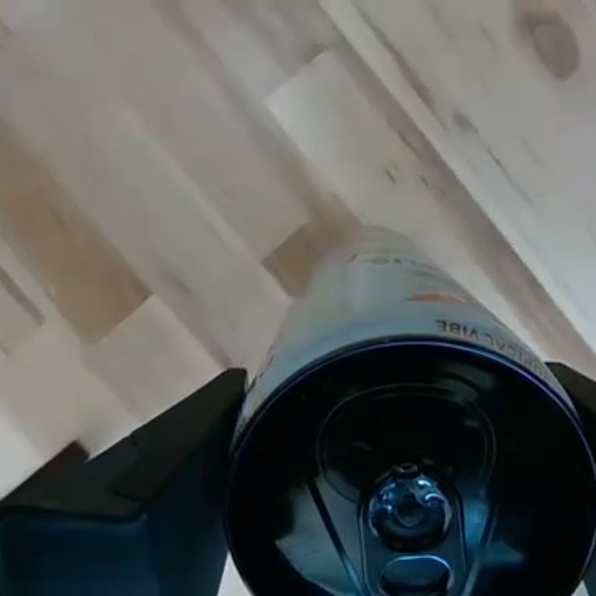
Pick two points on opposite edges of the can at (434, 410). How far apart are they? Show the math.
Real span ≈ 4.8 cm
Endpoints: (241, 411), (573, 410)
Span in the image = √((573 − 241)² + (411 − 410)²) = 332 px
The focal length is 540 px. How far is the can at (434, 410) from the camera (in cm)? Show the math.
Distance = focal length × real span / span in the image = 540 × 4.8 / 332 = 7.8 cm
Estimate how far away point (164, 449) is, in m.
0.072
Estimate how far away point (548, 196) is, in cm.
23.0
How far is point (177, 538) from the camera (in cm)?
7.2
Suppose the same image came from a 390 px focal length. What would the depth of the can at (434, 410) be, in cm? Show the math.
Distance = focal length × real span / span in the image = 390 × 4.8 / 332 = 5.6 cm
